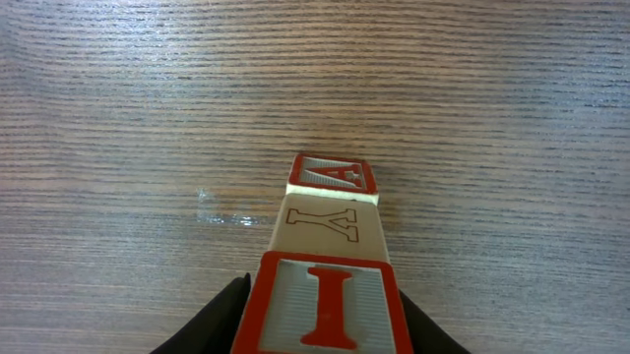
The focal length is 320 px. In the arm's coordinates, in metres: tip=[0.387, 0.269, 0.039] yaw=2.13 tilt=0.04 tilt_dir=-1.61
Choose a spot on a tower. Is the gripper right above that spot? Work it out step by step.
Tower: pixel (321, 226)
Where the gripper would land: (316, 211)
Gap right in the image ~ 0.002 m
Gap up in the image ~ 0.022 m, after correcting for the viewing angle (in raw pixels, the point is below the landing spot)
Image right, in the arm's axes = (cos(yaw), sin(yaw)) = (cos(2.13), sin(2.13)) = (-0.531, 0.848)
Image up, in the arm's axes = (-sin(yaw), cos(yaw)) = (-0.848, -0.531)
Move = gap right * image right + gap up * image up = 0.002 * (-0.531, 0.848) + 0.022 * (-0.848, -0.531) = (-0.020, -0.010) m
Target = tip + move = (0.387, 0.269) + (-0.020, -0.010) = (0.367, 0.259) m
Distance to move = sqrt((-0.020)**2 + (-0.010)**2) = 0.022 m
Lined up (within 0.02 m)? 0.022 >= 0.02, so no
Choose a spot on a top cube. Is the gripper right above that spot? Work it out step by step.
Top cube: pixel (331, 300)
Where the gripper would land: (316, 211)
Gap right in the image ~ 0.005 m
Gap up in the image ~ 0.019 m, after correcting for the viewing angle (in raw pixels, the point is below the landing spot)
Image right, in the arm's axes = (cos(yaw), sin(yaw)) = (cos(2.13), sin(2.13)) = (-0.531, 0.848)
Image up, in the arm's axes = (-sin(yaw), cos(yaw)) = (-0.848, -0.531)
Move = gap right * image right + gap up * image up = 0.005 * (-0.531, 0.848) + 0.019 * (-0.848, -0.531) = (-0.019, -0.006) m
Target = tip + move = (0.387, 0.269) + (-0.019, -0.006) = (0.368, 0.263) m
Distance to move = sqrt((-0.019)**2 + (-0.006)**2) = 0.01992 m
Lined up (within 0.02 m)? 0.01992 < 0.02, so yes
